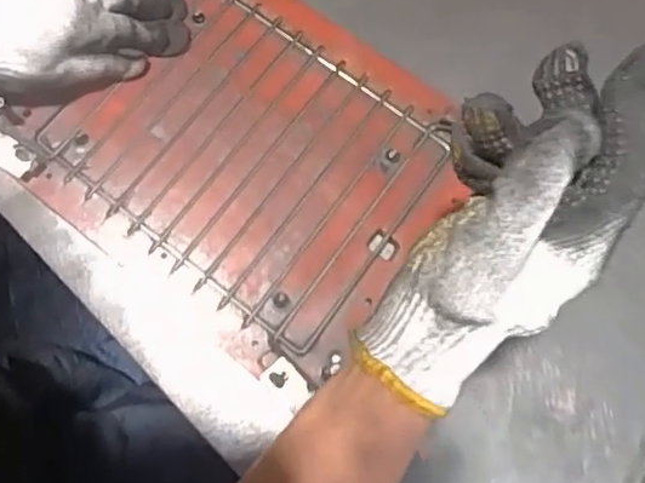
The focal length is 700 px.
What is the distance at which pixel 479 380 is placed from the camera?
49.9 centimetres

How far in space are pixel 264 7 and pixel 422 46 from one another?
0.126m

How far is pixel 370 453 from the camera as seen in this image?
13.18 inches

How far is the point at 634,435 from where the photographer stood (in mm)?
498

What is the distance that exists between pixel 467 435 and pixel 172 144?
27.5 centimetres

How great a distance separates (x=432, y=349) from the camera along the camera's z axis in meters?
0.319

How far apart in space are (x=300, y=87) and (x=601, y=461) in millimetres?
310

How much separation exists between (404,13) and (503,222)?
12.05 inches

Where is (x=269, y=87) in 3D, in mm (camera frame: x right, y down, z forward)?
(-41, -116, 507)

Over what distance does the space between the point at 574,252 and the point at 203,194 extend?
25.9 cm

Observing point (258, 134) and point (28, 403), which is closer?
point (258, 134)

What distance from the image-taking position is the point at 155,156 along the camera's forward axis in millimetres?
487

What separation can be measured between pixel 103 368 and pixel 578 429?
45.7 cm

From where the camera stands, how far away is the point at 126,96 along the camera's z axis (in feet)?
1.613

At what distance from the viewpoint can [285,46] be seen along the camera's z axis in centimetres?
51.9

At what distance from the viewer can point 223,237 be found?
18.90 inches

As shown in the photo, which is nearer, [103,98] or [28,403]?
[103,98]

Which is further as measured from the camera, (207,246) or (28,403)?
(28,403)

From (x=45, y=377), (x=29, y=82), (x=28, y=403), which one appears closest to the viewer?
(x=29, y=82)

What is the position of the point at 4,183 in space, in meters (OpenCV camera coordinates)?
(-0.235, -0.042, 0.483)

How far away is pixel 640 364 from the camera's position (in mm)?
510

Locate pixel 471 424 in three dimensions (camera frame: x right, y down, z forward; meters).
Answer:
(0.091, 0.113, 0.492)

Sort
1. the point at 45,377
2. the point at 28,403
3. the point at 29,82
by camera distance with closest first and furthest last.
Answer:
the point at 29,82, the point at 28,403, the point at 45,377
